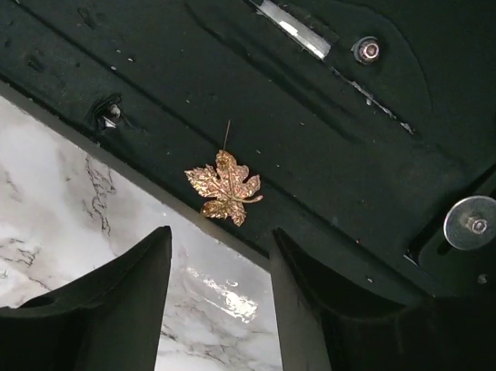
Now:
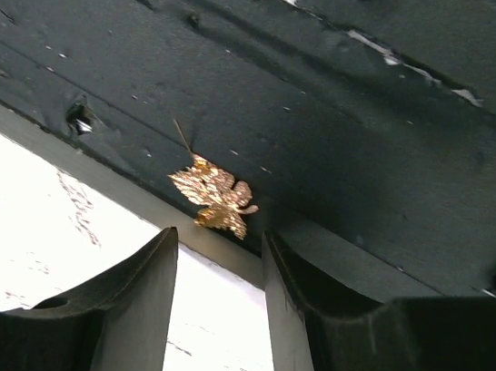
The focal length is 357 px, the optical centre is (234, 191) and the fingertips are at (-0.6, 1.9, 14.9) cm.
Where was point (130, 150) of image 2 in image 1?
[150, 147]
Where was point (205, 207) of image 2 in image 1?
[212, 199]
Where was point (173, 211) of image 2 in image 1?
[180, 203]
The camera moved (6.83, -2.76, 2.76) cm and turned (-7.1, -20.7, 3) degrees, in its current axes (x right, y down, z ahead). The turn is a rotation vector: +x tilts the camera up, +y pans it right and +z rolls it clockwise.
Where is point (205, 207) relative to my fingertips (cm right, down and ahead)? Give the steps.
Same point in image 1: (212, 199)
Lens distortion: small
With the camera's turn undone = (212, 199) rotated by (7.1, 20.7, -3) degrees = (344, 151)
Parallax in x = 344 - 205 = 139 px
Pixels from centre = 344 - 234 = 110 px
Depth = (focal length · move right - pixels from centre · move ahead) / parallax = (357 · 6.83 - 110 · 2.76) / 139 = (2438.31 - 303.6) / 139 = 2134.71 / 139 = 15.4 cm
Right of the camera = (x - centre x) · depth / focal length = (205 - 234) · 15.4 / 357 = -1.3 cm
Down from the camera = (y - centre y) · depth / focal length = (207 - 191) · 15.4 / 357 = 0.7 cm
Offset = (right, down, depth) - fingertips = (-1.3, 0.7, 15.4) - (-0.6, 1.9, 14.9) = (-0.7, -1.2, 0.5) cm
Would the fingertips close on that exact spot? maybe
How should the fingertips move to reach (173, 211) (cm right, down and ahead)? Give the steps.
Same point in image 1: (180, 203)
Lens distortion: small
With the camera's turn undone = (180, 203) rotated by (7.1, 20.7, -3) degrees = (310, 157)
Parallax in x = 310 - 173 = 137 px
Pixels from centre = 310 - 234 = 76 px
Depth = (focal length · move right - pixels from centre · move ahead) / parallax = (357 · 6.83 - 76 · 2.76) / 137 = (2438.31 - 209.76) / 137 = 2228.55 / 137 = 16.3 cm
Right of the camera = (x - centre x) · depth / focal length = (173 - 234) · 16.3 / 357 = -2.8 cm
Down from the camera = (y - centre y) · depth / focal length = (211 - 191) · 16.3 / 357 = 0.9 cm
Offset = (right, down, depth) - fingertips = (-2.8, 0.9, 16.3) - (-0.6, 1.9, 14.9) = (-2.2, -1.0, 1.4) cm
Would the fingertips close on that exact spot? no
